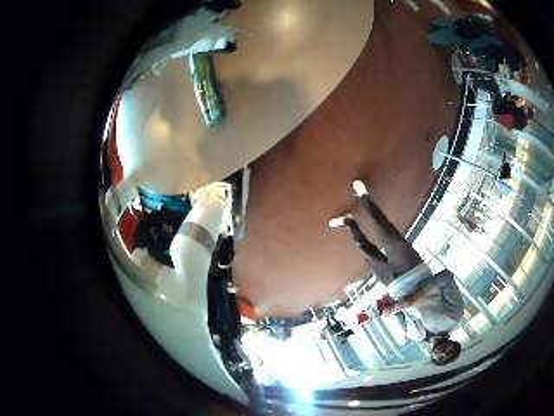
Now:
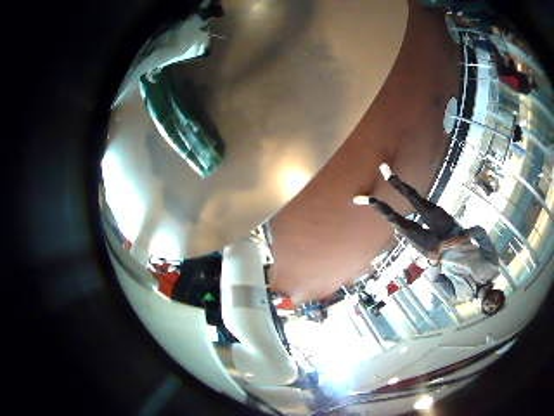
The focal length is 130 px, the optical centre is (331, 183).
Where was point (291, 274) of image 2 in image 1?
[258, 282]
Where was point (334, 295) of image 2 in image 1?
[301, 316]
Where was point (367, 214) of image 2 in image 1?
[344, 234]
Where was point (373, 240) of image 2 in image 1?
[348, 266]
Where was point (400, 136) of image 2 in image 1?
[385, 163]
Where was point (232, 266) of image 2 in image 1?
[196, 210]
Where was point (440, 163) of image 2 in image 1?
[425, 198]
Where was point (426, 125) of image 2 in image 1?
[413, 158]
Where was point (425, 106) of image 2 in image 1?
[413, 140]
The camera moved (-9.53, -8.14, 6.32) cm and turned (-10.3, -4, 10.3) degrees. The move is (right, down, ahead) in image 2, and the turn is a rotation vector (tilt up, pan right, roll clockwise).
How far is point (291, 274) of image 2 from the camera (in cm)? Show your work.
Same point in image 1: (258, 282)
Lens distortion: too large to triangulate
Estimated depth ≈ 180.8 cm
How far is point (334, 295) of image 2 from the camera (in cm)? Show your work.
Same point in image 1: (301, 316)
Lens distortion: too large to triangulate
Estimated depth ≈ 363.6 cm
